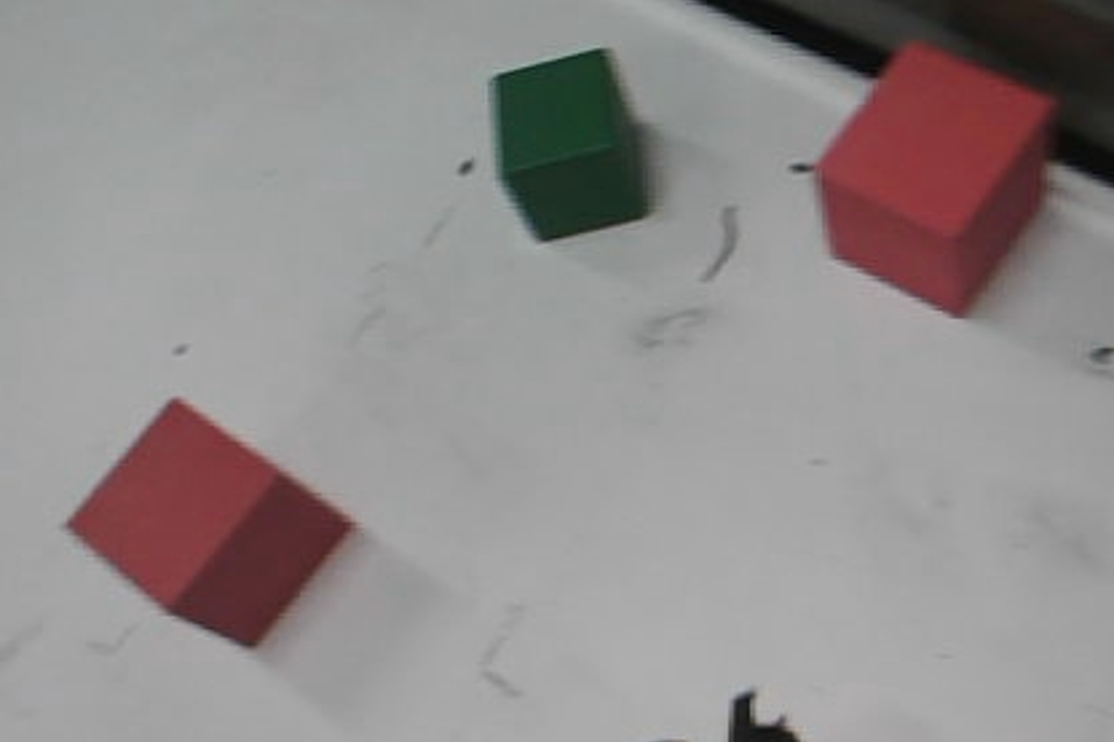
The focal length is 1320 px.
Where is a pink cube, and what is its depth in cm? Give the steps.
Location: (930, 175)
Endpoints: (881, 278), (986, 69)
Apparent size = √((986 - 881)² + (278 - 69)²) = 234 px
True size ≈ 8.1 cm
Depth = focal length × true size / apparent size = 1320 × 8.1 / 234 = 45.7 cm
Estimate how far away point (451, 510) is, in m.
0.510
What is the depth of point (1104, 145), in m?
0.496
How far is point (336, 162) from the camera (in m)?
0.582
